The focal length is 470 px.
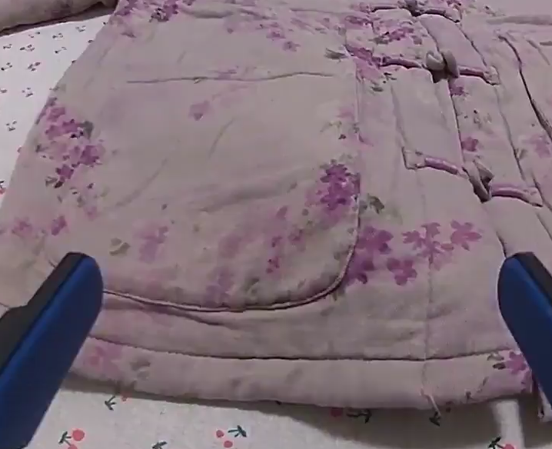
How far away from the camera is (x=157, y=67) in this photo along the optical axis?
12.69 inches

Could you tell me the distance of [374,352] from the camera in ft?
0.659

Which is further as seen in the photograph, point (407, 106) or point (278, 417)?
point (407, 106)

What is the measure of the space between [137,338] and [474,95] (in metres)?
0.274

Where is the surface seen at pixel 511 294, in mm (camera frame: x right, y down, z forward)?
(55, 19, 101)

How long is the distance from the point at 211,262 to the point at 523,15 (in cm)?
36.8

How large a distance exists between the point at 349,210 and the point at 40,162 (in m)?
0.201

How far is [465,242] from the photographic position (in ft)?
0.692

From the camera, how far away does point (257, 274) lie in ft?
0.743

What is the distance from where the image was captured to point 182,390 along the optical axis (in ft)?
0.701

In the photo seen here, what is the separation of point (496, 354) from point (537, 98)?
0.714ft

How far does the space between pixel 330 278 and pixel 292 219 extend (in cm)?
3.5

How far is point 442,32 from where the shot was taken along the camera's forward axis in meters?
0.359

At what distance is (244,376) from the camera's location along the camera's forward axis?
0.209 meters

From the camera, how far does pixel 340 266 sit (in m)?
0.216

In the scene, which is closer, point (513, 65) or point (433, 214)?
point (433, 214)

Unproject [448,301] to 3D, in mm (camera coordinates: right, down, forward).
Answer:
(75, 36, 197)

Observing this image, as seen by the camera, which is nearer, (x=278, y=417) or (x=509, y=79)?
(x=278, y=417)

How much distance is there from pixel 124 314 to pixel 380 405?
12.7 cm

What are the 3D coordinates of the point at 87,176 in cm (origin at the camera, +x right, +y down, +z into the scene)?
(-11.5, -2.6, 27.1)

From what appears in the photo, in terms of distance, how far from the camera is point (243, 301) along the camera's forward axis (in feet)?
0.733
